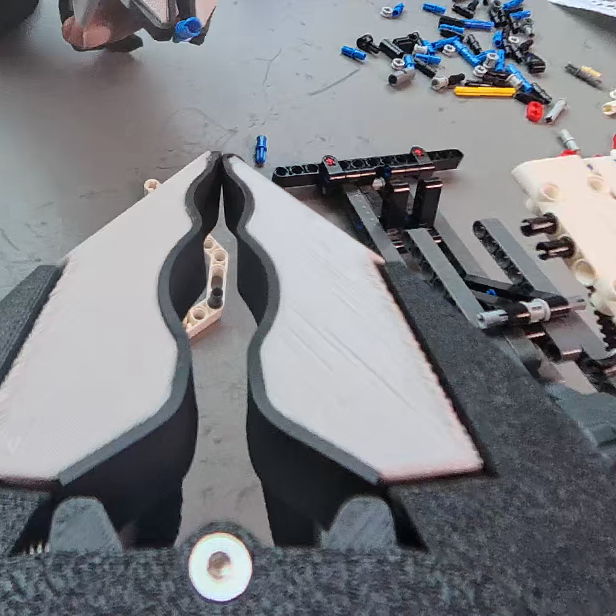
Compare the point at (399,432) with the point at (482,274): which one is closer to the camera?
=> The point at (399,432)
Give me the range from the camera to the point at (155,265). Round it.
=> 0.09 m
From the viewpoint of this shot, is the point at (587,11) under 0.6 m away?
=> Yes
